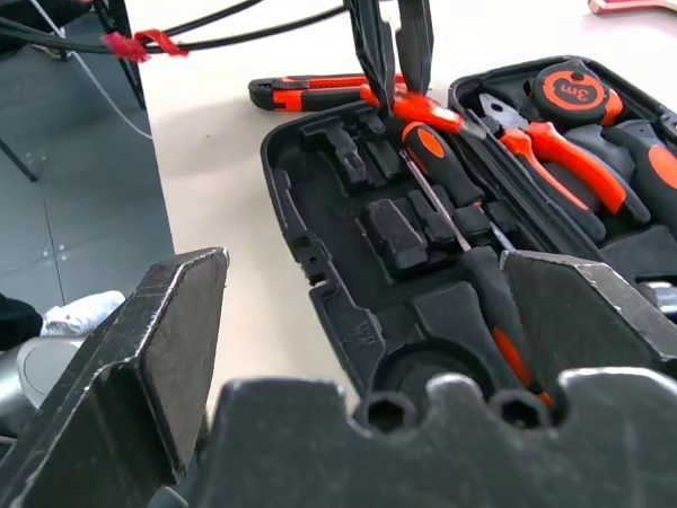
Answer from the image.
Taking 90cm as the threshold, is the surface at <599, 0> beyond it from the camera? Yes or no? No
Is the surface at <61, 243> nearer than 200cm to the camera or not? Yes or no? Yes
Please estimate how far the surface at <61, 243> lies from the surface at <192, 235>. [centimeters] 125.2cm
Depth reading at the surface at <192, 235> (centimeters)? 28.9cm
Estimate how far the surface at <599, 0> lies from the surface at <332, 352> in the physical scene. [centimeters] 41.4cm
